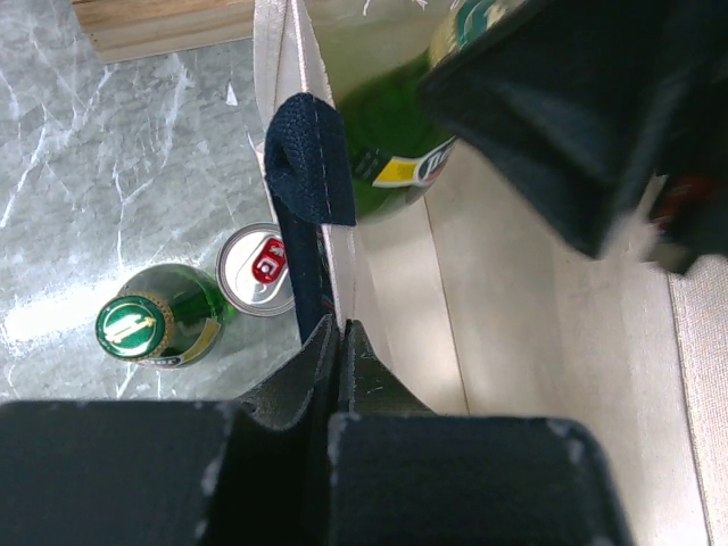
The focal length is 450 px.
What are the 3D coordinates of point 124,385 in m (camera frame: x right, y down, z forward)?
(-0.183, 0.084, 0.339)

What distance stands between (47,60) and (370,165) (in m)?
0.307

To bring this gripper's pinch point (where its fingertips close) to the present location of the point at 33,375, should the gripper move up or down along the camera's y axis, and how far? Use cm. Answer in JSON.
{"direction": "down", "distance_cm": 5.6}

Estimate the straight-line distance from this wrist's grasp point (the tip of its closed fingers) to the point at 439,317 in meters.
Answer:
0.269

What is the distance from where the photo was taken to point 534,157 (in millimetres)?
115

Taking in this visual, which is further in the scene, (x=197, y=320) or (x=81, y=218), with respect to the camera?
(x=81, y=218)

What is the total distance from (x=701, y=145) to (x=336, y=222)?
8.6cm

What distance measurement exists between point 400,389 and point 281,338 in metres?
0.296

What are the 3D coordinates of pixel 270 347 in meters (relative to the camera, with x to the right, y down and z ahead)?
(-0.076, 0.059, 0.369)

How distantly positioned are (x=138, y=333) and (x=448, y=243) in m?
0.272

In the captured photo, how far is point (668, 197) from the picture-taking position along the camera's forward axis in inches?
3.63

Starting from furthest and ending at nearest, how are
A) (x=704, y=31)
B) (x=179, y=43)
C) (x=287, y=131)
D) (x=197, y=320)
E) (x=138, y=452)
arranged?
(x=179, y=43), (x=197, y=320), (x=287, y=131), (x=704, y=31), (x=138, y=452)

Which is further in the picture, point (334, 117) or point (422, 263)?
point (422, 263)

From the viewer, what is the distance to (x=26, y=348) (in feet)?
1.061

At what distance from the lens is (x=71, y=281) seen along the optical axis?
33.3 cm

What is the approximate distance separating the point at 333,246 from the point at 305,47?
0.057 m

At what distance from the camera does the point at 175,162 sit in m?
0.358

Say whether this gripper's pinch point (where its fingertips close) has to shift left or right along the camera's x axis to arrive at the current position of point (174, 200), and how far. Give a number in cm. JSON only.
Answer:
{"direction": "left", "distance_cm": 14.5}

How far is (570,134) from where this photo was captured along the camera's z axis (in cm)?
10.0

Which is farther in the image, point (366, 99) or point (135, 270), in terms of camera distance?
point (135, 270)

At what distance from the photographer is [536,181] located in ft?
0.380

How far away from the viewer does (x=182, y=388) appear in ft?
1.147

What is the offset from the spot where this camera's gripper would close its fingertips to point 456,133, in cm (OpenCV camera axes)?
(3.4, -6.0, -1.6)

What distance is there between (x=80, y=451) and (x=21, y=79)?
416 millimetres

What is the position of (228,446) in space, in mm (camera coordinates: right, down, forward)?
(-11, 14, 35)

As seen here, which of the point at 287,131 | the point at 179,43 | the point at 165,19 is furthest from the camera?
the point at 179,43

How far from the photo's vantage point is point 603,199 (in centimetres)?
10.0
